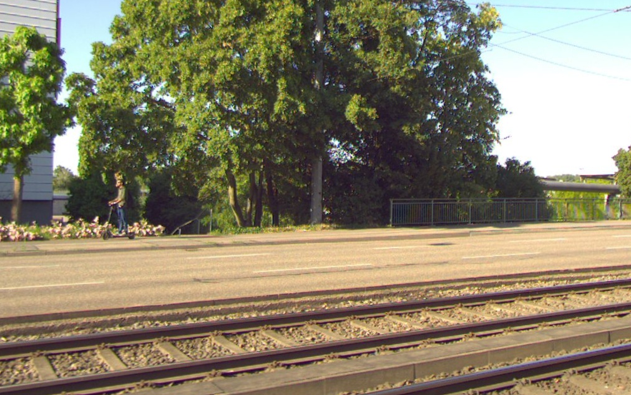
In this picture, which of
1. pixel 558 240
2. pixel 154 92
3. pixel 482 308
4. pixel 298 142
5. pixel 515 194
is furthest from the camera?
pixel 515 194

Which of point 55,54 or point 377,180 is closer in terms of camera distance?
point 55,54

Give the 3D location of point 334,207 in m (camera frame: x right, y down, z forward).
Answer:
(1.03, 0.51, 33.45)

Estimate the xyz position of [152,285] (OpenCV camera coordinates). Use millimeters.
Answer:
(-2702, 1390, 10105)

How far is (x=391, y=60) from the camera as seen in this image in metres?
24.1

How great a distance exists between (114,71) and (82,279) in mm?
15788

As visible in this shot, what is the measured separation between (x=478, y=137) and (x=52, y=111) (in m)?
26.8

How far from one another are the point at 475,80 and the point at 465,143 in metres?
3.63

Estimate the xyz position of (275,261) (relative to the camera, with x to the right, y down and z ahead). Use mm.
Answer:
(-885, 1342, 13424)

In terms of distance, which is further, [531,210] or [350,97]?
[531,210]

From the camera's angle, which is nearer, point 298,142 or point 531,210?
point 298,142

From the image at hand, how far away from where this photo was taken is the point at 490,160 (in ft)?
119

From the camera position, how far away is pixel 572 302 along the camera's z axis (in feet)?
28.6

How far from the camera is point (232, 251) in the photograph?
51.3 ft

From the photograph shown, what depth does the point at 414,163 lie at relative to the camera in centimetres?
2843

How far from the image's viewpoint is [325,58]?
84.2 feet

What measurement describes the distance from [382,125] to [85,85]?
42.2 ft

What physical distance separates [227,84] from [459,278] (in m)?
12.1

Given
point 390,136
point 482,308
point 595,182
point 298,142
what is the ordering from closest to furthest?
point 482,308 < point 298,142 < point 390,136 < point 595,182

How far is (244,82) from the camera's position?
22.4m

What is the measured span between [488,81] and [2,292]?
3238 centimetres

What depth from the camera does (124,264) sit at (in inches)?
499

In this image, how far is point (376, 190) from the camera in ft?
91.6
